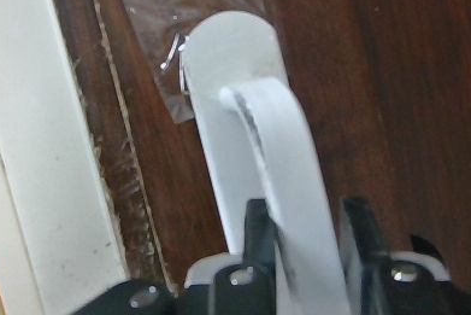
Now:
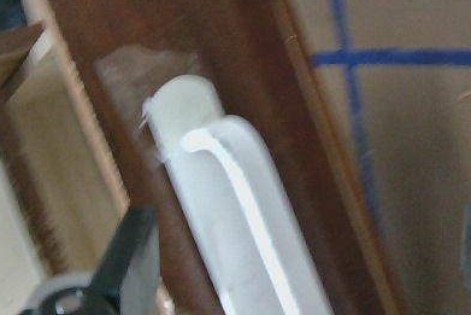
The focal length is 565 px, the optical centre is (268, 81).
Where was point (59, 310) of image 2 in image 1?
on the gripper
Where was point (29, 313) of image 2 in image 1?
on the gripper
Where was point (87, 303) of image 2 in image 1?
on the gripper
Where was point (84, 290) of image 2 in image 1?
on the gripper
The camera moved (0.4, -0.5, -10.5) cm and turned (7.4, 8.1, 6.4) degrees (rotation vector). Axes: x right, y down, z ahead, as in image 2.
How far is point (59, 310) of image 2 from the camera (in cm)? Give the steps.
Match in image 1: it moves with the camera, so can't triangulate
Estimated depth ≈ 9.7 cm
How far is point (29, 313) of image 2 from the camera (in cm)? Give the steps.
Match in image 1: it moves with the camera, so can't triangulate
Estimated depth ≈ 10.0 cm
